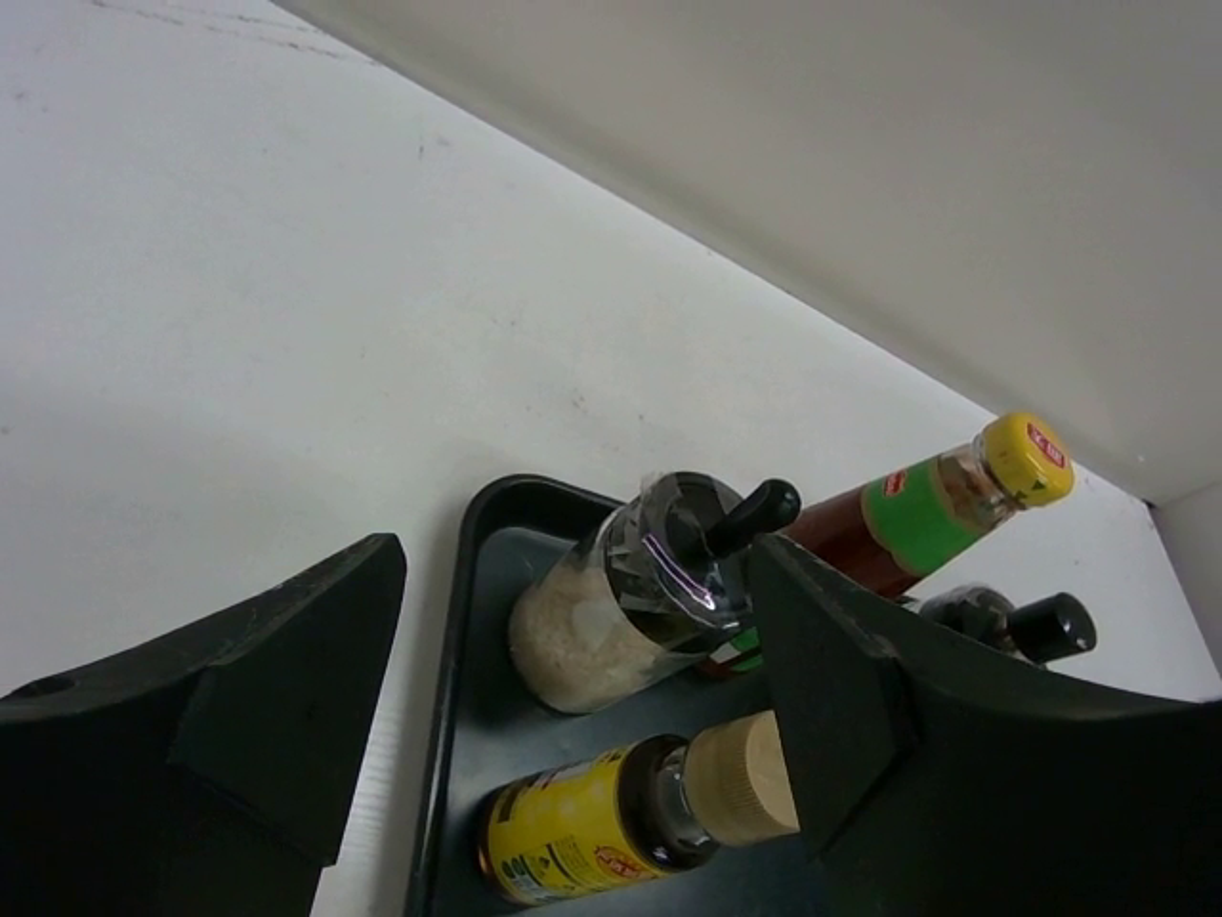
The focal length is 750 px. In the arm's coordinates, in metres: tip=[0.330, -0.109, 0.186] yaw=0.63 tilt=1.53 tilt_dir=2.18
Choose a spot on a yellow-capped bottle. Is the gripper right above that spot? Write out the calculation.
Yellow-capped bottle: at (927, 516)
Going straight down, the gripper lands at: (338, 760)
Gap right in the image ≈ 0.155 m
Gap up in the image ≈ 0.070 m
Image right, in the arm's axes = (cos(yaw), sin(yaw)) = (cos(0.63), sin(0.63)) = (0.808, 0.589)
Image up, in the arm's axes = (-sin(yaw), cos(yaw)) = (-0.589, 0.808)
Move = gap right × image right + gap up × image up = 0.155 × (0.808, 0.589) + 0.070 × (-0.589, 0.808) = (0.084, 0.148) m
Goal = tip + move = (0.330, -0.109) + (0.084, 0.148) = (0.414, 0.039) m
Distance to move = √(0.084² + 0.148²) = 0.170 m
Lined up (within 0.02 m)? 0.170 ≥ 0.02, so no
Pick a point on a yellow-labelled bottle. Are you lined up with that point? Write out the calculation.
Yellow-labelled bottle: at (592, 831)
Going straight down, the gripper lands at: (338, 760)
Gap right in the image ≈ 0.055 m
Gap up in the image ≈ -0.033 m
Image right, in the arm's axes = (cos(yaw), sin(yaw)) = (cos(0.63), sin(0.63)) = (0.808, 0.589)
Image up, in the arm's axes = (-sin(yaw), cos(yaw)) = (-0.589, 0.808)
Move = gap right × image right + gap up × image up = 0.055 × (0.808, 0.589) + (-0.033) × (-0.589, 0.808) = (0.064, 0.006) m
Goal = tip + move = (0.330, -0.109) + (0.064, 0.006) = (0.394, -0.103) m
Distance to move = √(0.064² + 0.006²) = 0.064 m
Lined up (within 0.02 m)? 0.064 ≥ 0.02, so no
